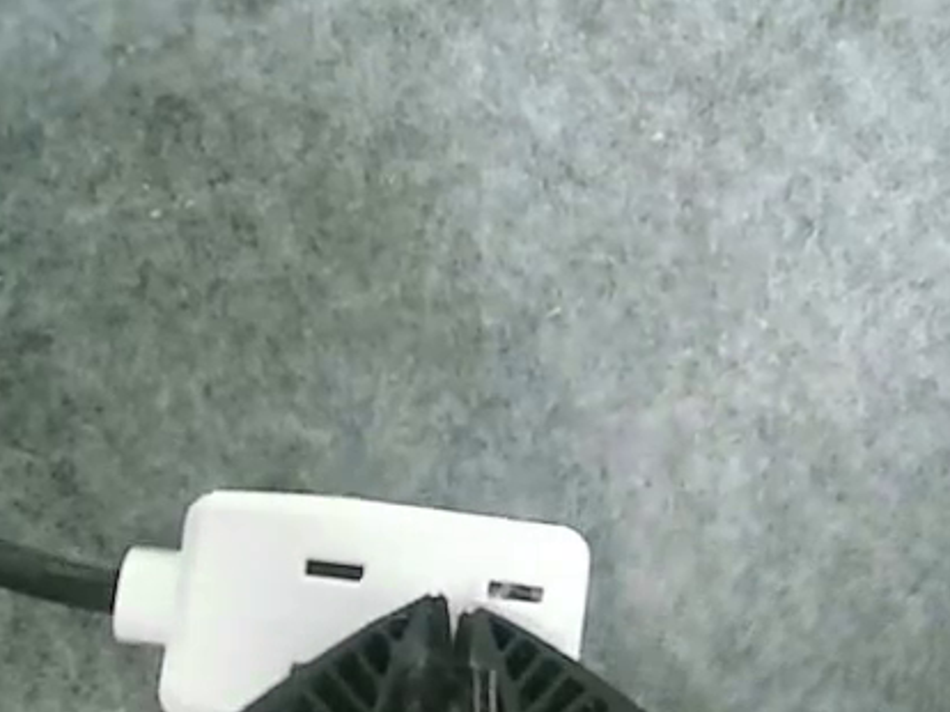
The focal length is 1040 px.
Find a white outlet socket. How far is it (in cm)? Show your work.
Location: (269, 596)
Endpoints: (112, 629), (583, 538)
Size in pixels = sqrt((583 - 112)^2 + (629 - 538)^2) = 480 px
True size ≈ 6.2 cm
Distance = focal length * true size / size in pixels = 1040 * 6.2 / 480 = 13.4 cm
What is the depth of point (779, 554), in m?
0.15
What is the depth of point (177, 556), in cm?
13.6
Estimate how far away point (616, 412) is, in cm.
15.1
